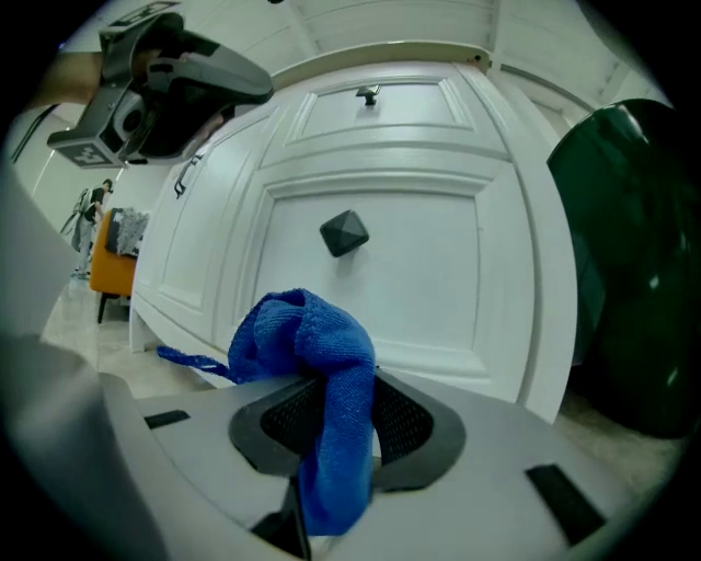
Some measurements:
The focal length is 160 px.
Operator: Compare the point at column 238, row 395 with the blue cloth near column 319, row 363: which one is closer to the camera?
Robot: The point at column 238, row 395 is nearer the lens.
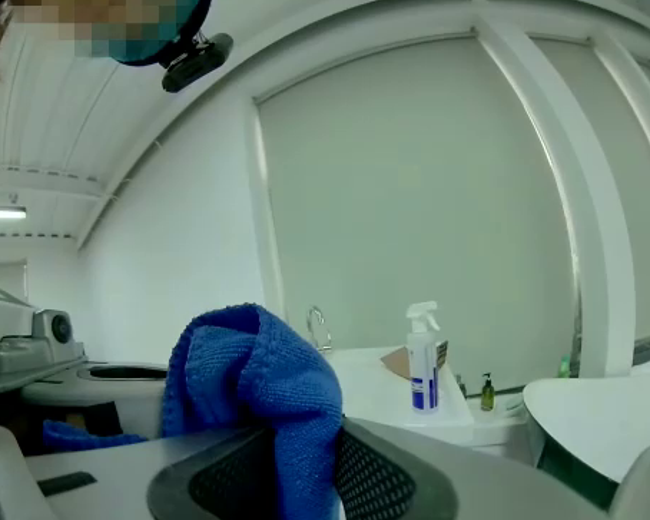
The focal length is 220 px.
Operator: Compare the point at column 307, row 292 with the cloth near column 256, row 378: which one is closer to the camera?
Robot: The cloth near column 256, row 378 is nearer the lens.
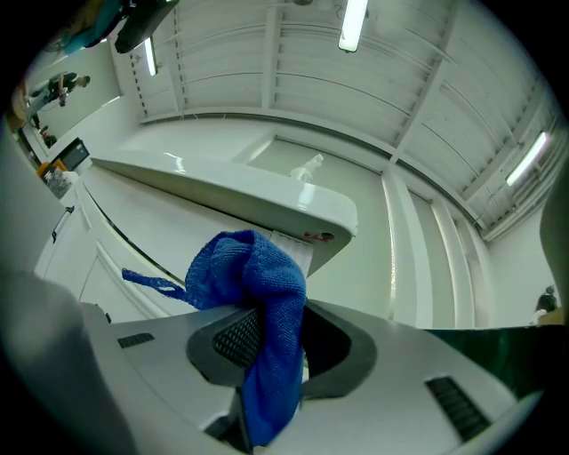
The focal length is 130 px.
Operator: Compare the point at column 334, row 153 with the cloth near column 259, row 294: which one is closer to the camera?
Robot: The cloth near column 259, row 294 is nearer the lens.
